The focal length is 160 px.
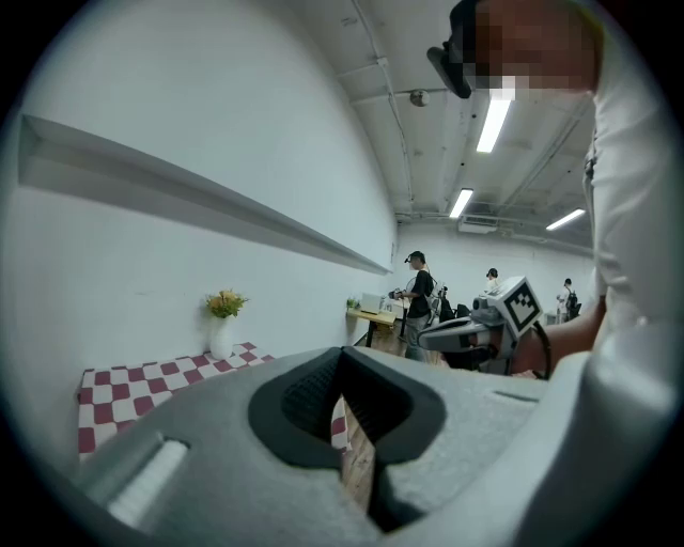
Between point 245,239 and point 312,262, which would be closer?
point 245,239

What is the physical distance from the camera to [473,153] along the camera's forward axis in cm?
192.8

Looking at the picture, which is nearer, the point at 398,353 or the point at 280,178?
the point at 280,178

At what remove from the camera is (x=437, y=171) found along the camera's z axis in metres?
2.518

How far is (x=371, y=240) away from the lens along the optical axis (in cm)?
230.9

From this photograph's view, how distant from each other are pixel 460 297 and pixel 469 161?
3.674m

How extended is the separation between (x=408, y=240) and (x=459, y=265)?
173.7cm

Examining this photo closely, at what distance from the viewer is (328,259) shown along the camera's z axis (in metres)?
1.569

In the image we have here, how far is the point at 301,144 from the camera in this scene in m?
0.810

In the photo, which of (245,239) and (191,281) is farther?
(245,239)

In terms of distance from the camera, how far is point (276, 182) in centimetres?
70.4

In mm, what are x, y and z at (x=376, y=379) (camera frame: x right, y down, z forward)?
(18, 55, 73)

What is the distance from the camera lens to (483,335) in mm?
179

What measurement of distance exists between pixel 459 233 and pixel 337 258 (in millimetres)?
4633

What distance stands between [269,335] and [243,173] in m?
0.928

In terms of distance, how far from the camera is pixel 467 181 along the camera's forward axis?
2.684m

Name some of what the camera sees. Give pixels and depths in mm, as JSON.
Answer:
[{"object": "cup", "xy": [223, 337], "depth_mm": 595}, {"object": "desk", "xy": [376, 318], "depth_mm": 1986}]

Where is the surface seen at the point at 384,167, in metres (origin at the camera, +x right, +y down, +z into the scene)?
(0.746, -1.867, 2.526)
